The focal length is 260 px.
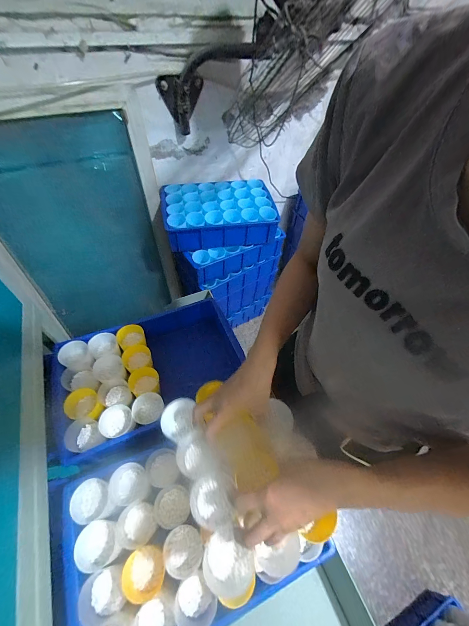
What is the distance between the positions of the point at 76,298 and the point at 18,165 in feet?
1.551

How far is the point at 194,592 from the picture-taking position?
1.383 feet

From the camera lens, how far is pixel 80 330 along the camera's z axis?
1115 millimetres

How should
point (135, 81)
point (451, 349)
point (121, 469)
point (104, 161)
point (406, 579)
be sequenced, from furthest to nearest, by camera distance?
point (406, 579)
point (104, 161)
point (135, 81)
point (121, 469)
point (451, 349)

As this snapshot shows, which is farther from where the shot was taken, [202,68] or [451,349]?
[202,68]

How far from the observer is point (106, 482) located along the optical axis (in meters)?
0.477

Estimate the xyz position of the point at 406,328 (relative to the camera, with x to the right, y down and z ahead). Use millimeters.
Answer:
(136, 13, 207)

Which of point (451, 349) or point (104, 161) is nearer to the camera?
point (451, 349)

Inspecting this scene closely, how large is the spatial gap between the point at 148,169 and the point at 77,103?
245mm

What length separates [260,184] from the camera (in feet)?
3.332

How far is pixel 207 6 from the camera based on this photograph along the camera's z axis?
2.671ft

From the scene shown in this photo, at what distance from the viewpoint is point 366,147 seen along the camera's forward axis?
0.737ft

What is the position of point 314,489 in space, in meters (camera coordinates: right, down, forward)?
(0.089, 0.196, 0.291)

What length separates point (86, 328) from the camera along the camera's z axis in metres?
1.123

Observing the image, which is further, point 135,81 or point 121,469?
point 135,81

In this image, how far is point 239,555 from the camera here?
334mm

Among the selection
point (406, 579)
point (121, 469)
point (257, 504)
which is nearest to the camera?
point (257, 504)

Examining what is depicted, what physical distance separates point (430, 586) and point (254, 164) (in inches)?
67.03

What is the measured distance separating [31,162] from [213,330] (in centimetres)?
72.8

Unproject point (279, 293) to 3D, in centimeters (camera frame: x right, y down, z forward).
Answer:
(6.9, -3.0, 40.6)

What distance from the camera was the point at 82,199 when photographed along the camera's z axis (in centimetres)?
86.8

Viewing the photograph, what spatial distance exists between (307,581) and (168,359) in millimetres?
683

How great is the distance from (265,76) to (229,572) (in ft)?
3.376
